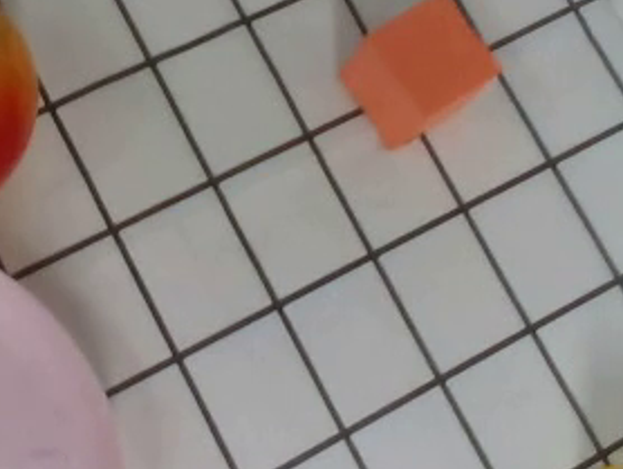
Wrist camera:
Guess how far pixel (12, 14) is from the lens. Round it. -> around 19 inches
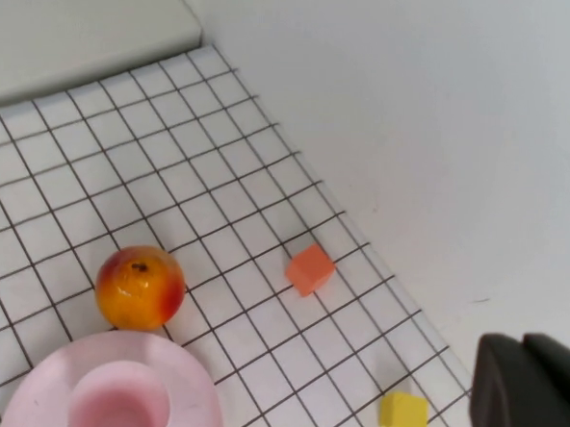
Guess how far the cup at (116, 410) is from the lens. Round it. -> around 20 inches
